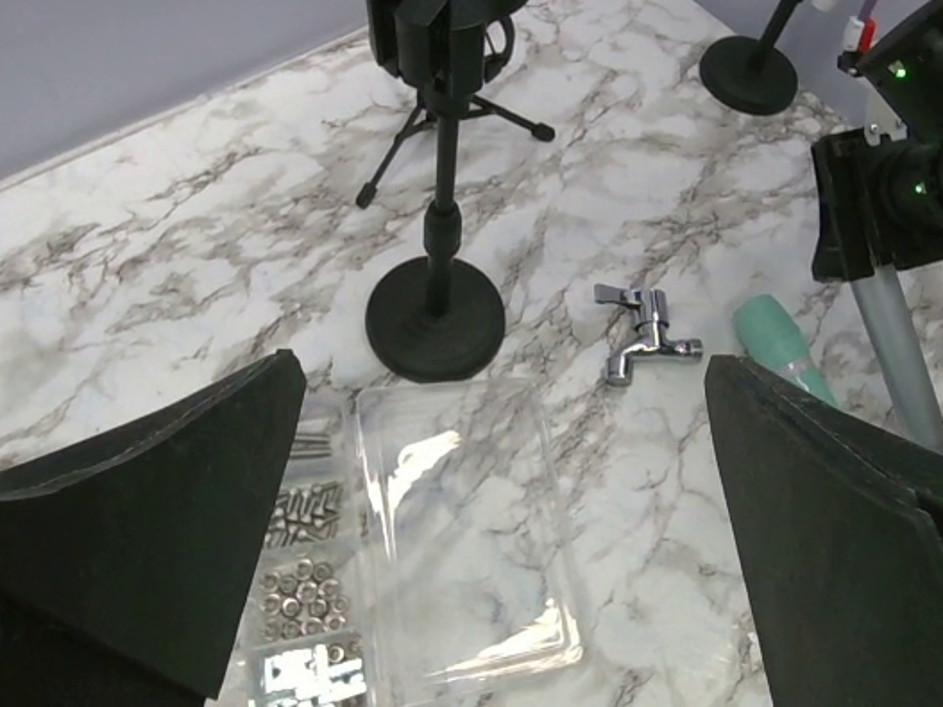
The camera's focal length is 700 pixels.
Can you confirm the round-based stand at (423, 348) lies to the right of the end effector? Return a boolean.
False
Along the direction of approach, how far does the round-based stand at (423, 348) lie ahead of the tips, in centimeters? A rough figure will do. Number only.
23
